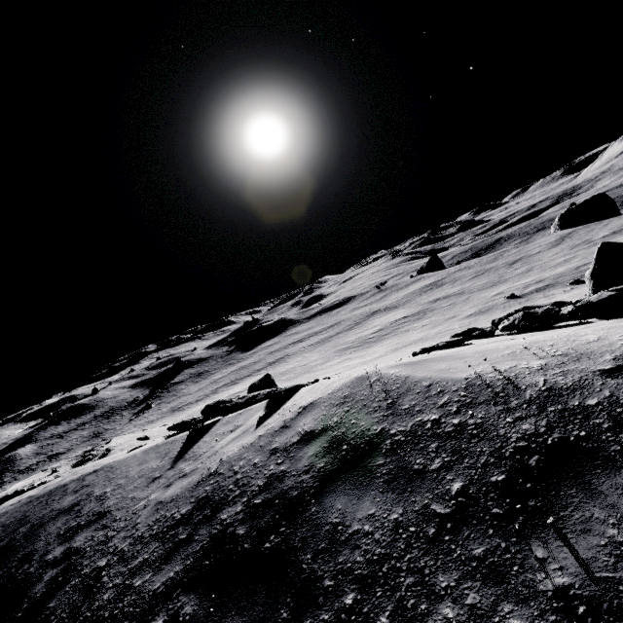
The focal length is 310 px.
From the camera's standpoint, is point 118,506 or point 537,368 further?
point 118,506

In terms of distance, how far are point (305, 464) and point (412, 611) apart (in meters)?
2.36

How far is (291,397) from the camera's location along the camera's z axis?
26.2 feet

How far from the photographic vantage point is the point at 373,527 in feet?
9.98

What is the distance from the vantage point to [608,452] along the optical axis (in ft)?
8.25

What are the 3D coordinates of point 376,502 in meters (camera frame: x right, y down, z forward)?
(0.68, 2.01, 3.27)

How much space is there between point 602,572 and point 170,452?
31.7ft

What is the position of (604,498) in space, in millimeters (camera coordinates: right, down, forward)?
(2125, 1357, 2256)

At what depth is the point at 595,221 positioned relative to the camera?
73750mm

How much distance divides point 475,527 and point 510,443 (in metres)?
0.92

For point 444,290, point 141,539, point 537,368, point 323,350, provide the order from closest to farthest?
point 537,368 → point 141,539 → point 323,350 → point 444,290

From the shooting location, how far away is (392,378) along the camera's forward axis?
5301 mm

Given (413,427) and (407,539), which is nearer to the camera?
(407,539)

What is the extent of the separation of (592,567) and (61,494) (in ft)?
43.9

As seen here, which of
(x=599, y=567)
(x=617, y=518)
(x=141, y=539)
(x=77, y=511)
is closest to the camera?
(x=599, y=567)

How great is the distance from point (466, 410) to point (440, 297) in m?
63.3

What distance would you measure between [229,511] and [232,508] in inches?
2.0

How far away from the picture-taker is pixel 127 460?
33.4 feet

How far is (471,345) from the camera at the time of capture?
22.3 ft

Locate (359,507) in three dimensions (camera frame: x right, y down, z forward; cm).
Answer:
(51, 210, 333)

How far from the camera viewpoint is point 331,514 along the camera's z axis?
3449mm

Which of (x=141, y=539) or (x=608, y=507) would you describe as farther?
(x=141, y=539)

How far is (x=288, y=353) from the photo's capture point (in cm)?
7562
